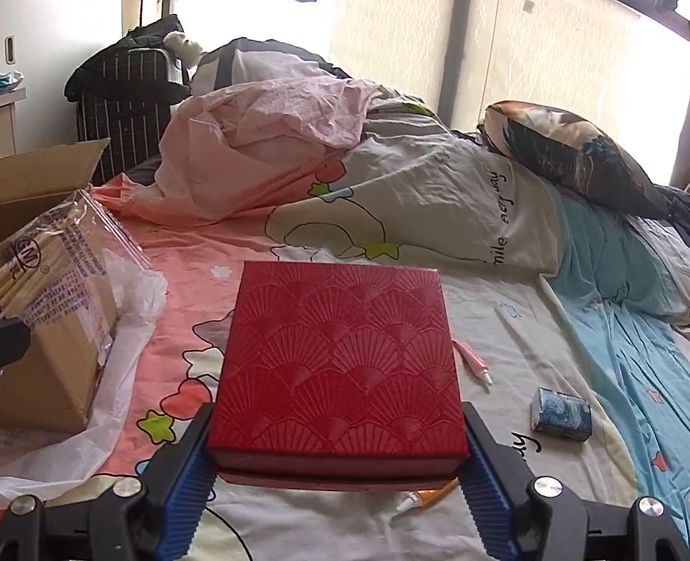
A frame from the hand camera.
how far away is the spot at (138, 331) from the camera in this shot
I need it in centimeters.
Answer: Roughly 34.0 cm.
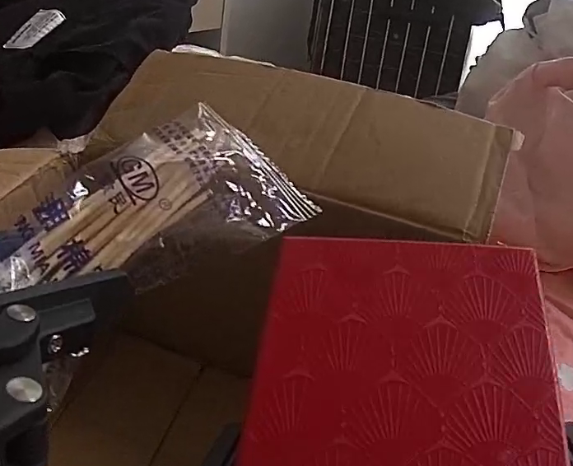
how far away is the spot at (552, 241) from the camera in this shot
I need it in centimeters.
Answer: Roughly 44.5 cm.
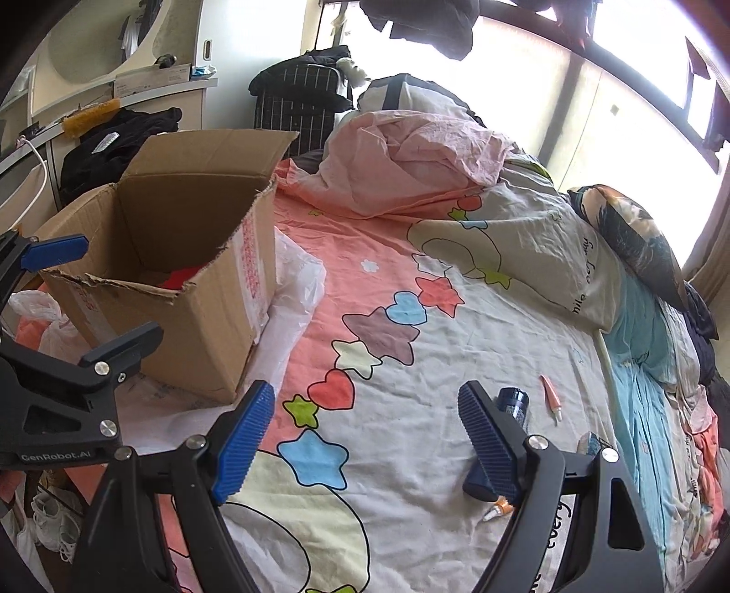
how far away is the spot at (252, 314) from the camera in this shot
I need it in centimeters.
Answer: Roughly 24.2 cm.
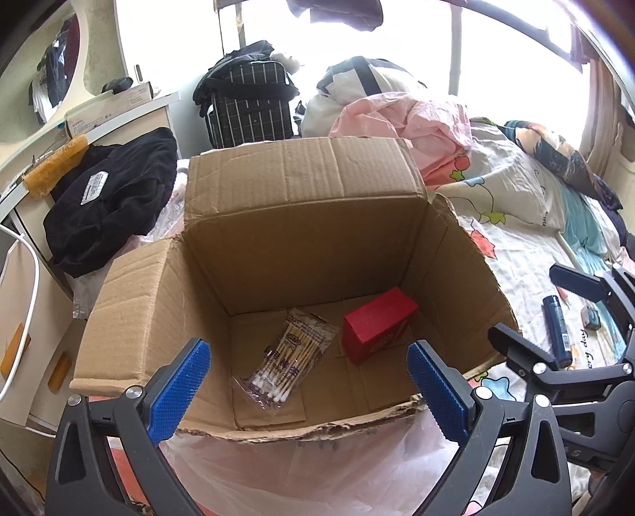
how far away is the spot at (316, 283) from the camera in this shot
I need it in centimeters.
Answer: Roughly 28.3 cm.
